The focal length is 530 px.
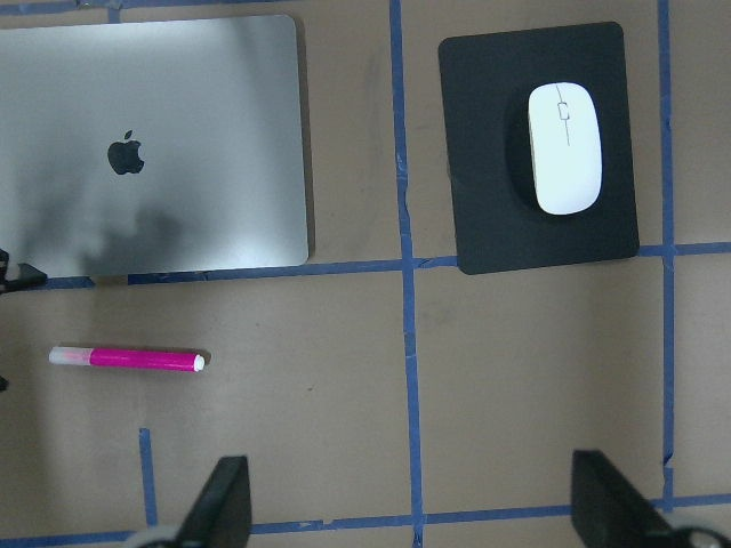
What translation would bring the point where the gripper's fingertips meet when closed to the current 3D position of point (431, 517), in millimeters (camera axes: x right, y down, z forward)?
(47, 167, 332)

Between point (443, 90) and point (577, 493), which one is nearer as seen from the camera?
point (577, 493)

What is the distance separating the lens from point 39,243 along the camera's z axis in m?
0.454

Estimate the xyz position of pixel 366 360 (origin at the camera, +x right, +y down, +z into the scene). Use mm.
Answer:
(-1, 76, 477)

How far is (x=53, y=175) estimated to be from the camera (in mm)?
449

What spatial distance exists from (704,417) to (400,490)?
0.290 meters

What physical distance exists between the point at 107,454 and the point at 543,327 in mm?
409

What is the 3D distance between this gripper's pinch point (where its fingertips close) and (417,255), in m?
0.319

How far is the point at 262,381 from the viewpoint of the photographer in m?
0.476

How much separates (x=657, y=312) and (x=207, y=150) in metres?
0.424

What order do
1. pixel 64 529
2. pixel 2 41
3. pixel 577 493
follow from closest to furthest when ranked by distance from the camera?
1. pixel 577 493
2. pixel 2 41
3. pixel 64 529

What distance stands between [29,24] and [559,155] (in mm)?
456

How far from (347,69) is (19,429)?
0.431 metres

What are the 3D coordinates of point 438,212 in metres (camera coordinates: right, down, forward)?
(0.062, -0.055, 0.466)

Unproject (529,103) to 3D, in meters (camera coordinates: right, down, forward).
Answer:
(0.135, -0.144, 0.441)

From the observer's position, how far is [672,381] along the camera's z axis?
48.6 centimetres

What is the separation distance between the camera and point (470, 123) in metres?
0.460

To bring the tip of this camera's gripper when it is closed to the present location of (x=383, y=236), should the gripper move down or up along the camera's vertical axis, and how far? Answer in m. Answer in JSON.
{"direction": "up", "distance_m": 0.092}

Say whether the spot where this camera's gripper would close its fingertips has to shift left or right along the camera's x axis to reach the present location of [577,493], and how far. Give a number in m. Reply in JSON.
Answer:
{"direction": "right", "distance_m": 0.044}

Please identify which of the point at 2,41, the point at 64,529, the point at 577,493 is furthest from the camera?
the point at 64,529

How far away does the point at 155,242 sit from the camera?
45.7cm

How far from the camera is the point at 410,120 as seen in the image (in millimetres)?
458

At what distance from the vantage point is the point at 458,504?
49.2 cm

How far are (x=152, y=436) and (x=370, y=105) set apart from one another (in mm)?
352

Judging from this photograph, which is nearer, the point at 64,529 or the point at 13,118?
the point at 13,118

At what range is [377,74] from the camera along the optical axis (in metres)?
0.453

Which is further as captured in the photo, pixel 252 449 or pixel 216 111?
pixel 252 449
